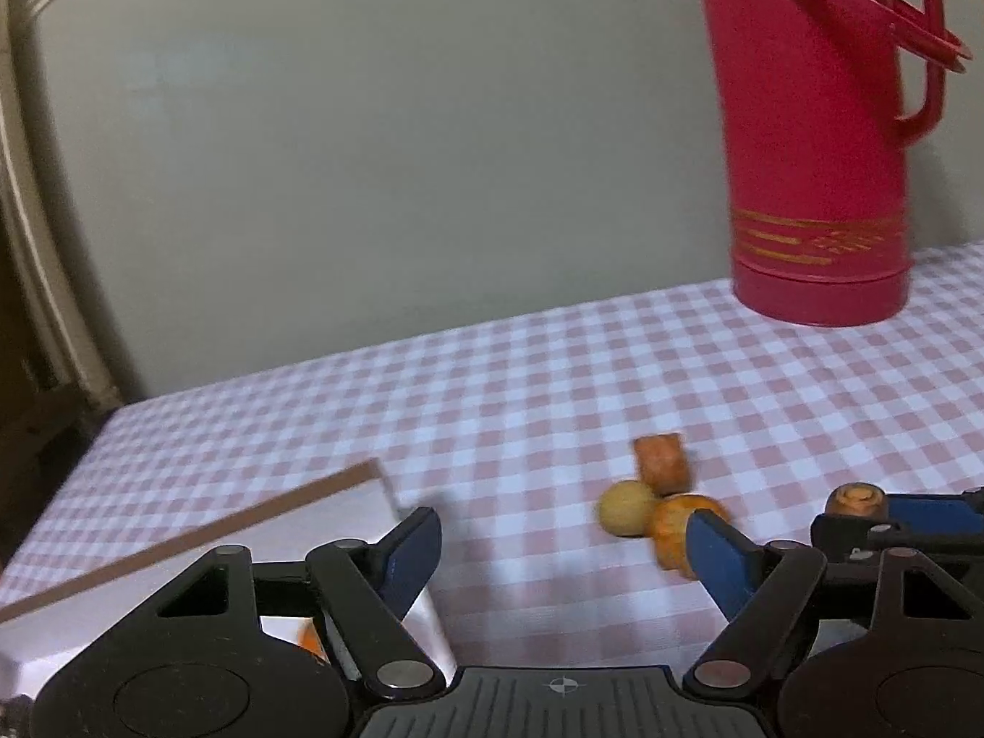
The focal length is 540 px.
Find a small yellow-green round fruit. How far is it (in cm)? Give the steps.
Pixel: (626, 506)
Edge pixels: (615, 535), (636, 480)
Apparent size = sqrt((636 - 615)**2 + (535 - 480)**2) = 59 px
Real size ~ 2.5 cm
Depth = focal length * real size / apparent size = 540 * 2.5 / 59 = 22.9 cm
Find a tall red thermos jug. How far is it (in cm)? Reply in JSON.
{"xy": [803, 13], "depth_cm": 24.9}
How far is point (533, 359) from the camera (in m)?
0.397
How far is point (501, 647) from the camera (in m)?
0.196
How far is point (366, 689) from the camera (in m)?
0.058
